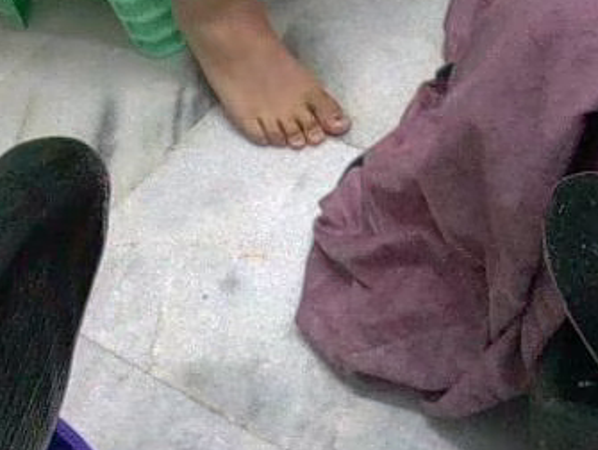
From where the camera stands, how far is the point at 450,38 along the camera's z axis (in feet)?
2.505

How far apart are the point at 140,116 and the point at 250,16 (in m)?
0.206

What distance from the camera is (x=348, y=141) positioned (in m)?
0.746

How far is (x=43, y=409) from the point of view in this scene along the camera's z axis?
8.3 centimetres

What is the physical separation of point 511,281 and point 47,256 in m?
0.289

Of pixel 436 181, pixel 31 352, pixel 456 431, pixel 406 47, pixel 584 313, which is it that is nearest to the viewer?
pixel 31 352

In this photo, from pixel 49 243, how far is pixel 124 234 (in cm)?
69.8

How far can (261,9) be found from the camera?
729mm

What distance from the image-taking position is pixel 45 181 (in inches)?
3.19

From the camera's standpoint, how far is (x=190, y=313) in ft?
2.254

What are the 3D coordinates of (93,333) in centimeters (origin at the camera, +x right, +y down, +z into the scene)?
(-19.9, 10.3, 70.3)

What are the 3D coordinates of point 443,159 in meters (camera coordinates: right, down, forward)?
(0.068, -0.031, 0.337)

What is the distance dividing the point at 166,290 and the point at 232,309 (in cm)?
7.5

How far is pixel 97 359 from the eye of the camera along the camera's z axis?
684 millimetres

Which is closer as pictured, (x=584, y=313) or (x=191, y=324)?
(x=584, y=313)

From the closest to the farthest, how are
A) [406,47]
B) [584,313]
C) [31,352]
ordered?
[31,352] → [584,313] → [406,47]

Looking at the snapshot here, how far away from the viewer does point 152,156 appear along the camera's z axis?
2.643 feet

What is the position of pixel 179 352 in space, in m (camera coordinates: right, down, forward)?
(-0.110, 0.115, 0.668)

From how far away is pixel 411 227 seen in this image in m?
0.527

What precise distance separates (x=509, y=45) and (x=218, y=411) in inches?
18.46

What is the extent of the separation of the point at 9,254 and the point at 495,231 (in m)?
0.263

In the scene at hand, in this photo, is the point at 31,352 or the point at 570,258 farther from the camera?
the point at 570,258

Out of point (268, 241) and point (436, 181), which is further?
point (268, 241)
